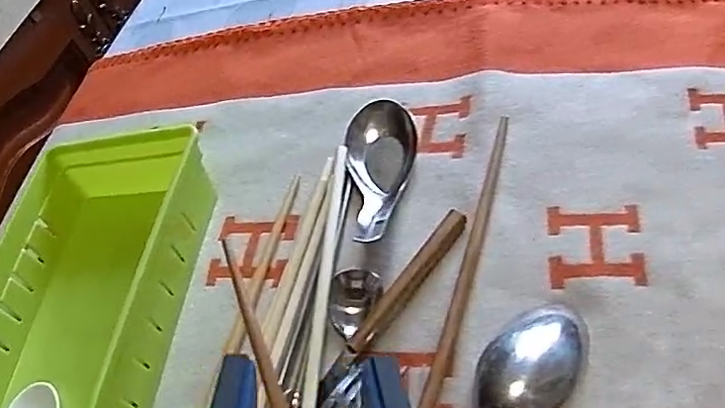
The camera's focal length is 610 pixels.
Q: Exceeds 0.02 meters in width: the metal spoon at (379,138)?
A: Yes.
Q: Give an estimate of the distance between the green tray at (76,294) and the metal spoon at (379,138). [m]
A: 0.199
